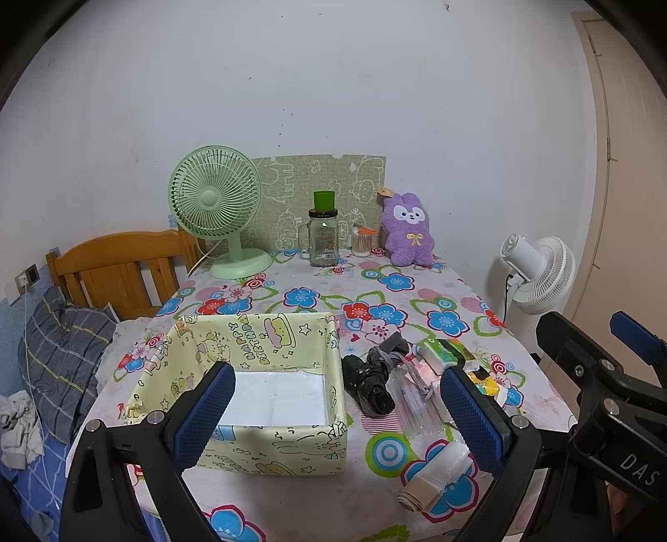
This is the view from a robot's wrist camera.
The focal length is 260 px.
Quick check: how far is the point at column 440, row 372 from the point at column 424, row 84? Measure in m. 0.768 meters.
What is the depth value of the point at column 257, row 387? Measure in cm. 30.0 centimeters.
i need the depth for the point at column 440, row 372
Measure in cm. 29.9 centimeters.
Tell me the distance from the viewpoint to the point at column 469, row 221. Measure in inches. 30.0 inches.
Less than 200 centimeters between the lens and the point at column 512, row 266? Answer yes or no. Yes.
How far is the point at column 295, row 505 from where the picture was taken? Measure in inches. 7.0 inches.
